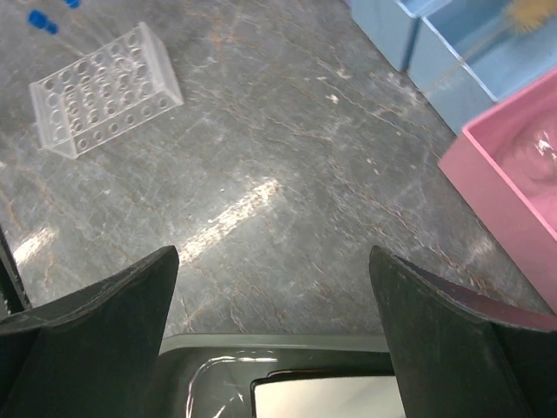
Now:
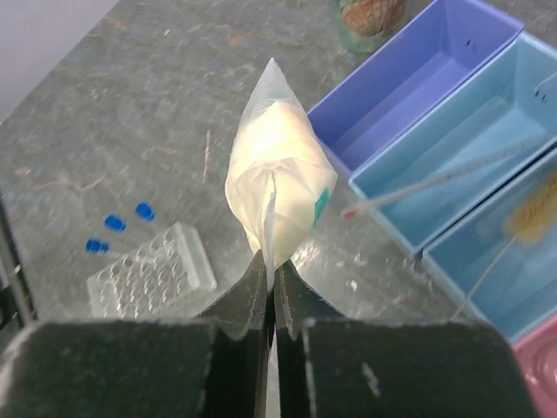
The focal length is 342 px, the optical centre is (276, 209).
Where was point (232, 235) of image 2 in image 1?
[205, 51]
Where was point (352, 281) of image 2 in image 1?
[333, 95]
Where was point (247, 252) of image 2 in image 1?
[220, 67]
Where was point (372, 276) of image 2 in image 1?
[355, 90]
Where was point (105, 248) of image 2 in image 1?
[53, 30]
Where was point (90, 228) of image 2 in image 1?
[35, 46]
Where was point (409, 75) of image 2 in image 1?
out of view
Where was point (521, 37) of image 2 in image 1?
out of view
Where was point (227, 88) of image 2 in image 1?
out of view
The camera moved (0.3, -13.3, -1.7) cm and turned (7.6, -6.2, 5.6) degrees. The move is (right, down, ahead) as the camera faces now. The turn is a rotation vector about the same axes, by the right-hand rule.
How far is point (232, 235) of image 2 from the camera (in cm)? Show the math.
In image 1: (205, 51)
Lens distortion: small
Without the rotation = (205, 51) rotated by (-7.6, 6.2, -5.6) degrees = (233, 111)
Parallax in y = 111 - 235 = -124 px
Pixels from centre = 111 - 209 = -98 px
Depth = (focal length * move down - pixels from centre * move ahead) / parallax = (342 * (-13.3) - (-98) * (-1.7)) / (-124) = (-4548.6 - 166.6) / (-124) = -4715.2 / (-124) = 38.0 cm
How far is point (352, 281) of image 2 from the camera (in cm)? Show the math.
In image 1: (333, 95)
Lens distortion: small
Without the rotation = (333, 95) rotated by (-7.6, 6.2, -5.6) degrees = (360, 135)
Parallax in y = 135 - 281 = -146 px
Pixels from centre = 135 - 209 = -74 px
Depth = (focal length * move down - pixels from centre * move ahead) / parallax = (342 * (-13.3) - (-74) * (-1.7)) / (-146) = (-4548.6 - 125.8) / (-146) = -4674.4 / (-146) = 32.0 cm
